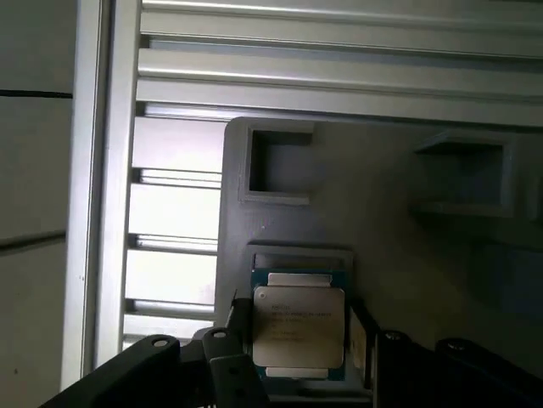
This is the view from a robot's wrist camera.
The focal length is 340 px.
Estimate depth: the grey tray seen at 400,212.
The grey tray seen at 400,212 sits about 19.0 cm away.
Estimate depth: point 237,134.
Point 237,134 sits about 19.2 cm away.
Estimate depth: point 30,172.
Point 30,172 sits about 103.0 cm away.
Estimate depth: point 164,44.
Point 164,44 sits about 19.8 cm away.
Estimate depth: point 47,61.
Point 47,61 sits about 102.3 cm away.
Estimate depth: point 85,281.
Point 85,281 sits about 20.1 cm away.
